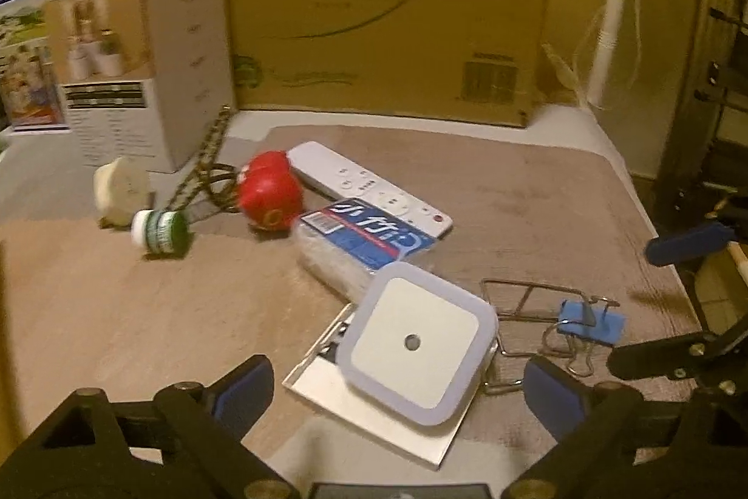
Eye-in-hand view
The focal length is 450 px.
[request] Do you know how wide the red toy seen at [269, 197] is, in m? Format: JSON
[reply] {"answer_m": 0.046}
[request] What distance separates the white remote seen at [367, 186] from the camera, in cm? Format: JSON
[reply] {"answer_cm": 33.8}
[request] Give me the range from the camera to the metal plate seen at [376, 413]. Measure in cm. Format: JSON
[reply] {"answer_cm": 21.5}
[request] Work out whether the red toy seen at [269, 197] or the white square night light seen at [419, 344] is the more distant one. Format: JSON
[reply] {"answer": "red toy"}
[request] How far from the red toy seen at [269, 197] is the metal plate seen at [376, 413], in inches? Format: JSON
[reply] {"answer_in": 6.2}
